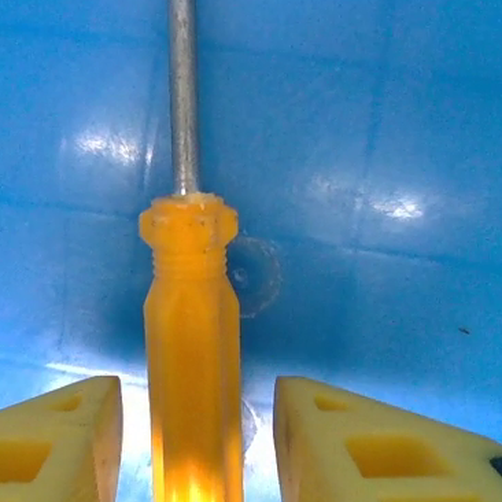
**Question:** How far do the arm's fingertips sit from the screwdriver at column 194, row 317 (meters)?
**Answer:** 0.016 m.

